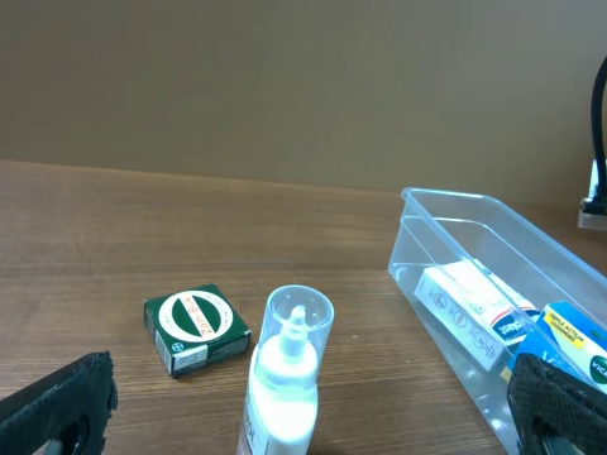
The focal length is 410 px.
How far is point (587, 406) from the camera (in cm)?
6.9
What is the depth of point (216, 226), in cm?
49.4
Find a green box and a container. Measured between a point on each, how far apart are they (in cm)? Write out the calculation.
Green box: at (200, 333), depth ≈ 30.8 cm
Container: at (460, 226), depth ≈ 48.7 cm
Gap in the image plane ≈ 27.2 cm
Depth gap = 48.7 - 30.8 = 17.9 cm
Distance = sqrt(gap in the image plane^2 + depth gap^2) = sqrt(27.2^2 + 17.9^2) = 32.6 cm
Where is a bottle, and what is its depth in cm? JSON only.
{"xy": [281, 405], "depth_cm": 17.9}
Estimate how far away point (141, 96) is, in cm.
52.7
